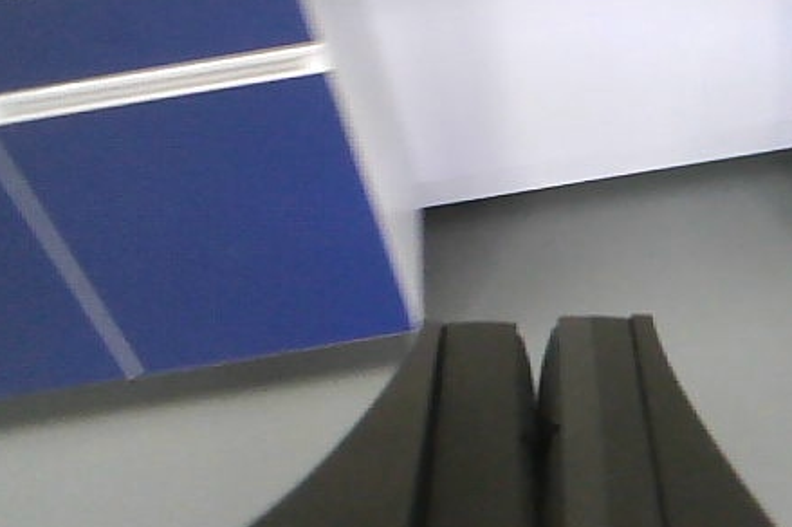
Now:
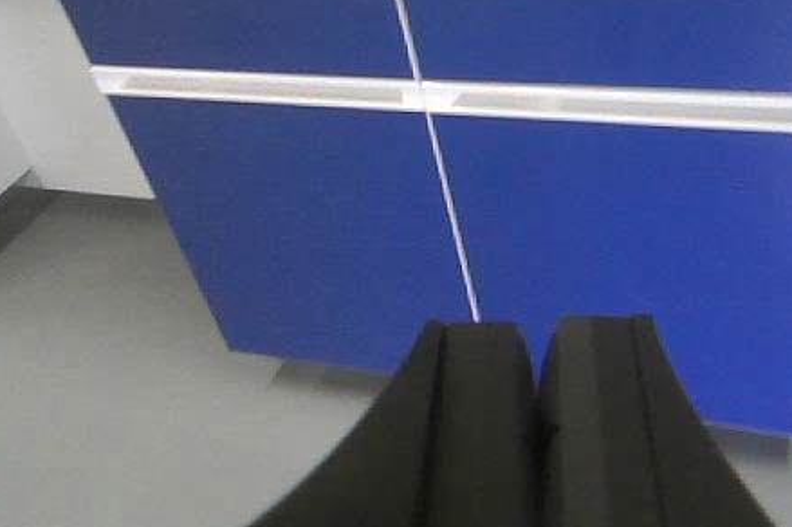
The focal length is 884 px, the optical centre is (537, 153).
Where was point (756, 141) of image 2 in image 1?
[266, 93]
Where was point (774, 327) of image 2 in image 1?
[343, 249]
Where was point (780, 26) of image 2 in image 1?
out of view
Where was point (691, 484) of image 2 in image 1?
on the gripper
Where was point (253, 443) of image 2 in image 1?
out of view
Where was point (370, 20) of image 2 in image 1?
out of view
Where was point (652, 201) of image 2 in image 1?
[203, 166]
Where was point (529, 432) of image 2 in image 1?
on the gripper
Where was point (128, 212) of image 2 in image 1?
out of view
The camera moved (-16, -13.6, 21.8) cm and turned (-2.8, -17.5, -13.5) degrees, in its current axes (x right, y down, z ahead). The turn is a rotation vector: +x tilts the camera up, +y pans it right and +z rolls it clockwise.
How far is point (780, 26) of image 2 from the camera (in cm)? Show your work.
In image 1: out of view, so can't triangulate
Depth by eye: about 71.9 cm
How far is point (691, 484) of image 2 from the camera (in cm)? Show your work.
In image 1: it moves with the camera, so can't triangulate
Depth by eye: about 8.2 cm
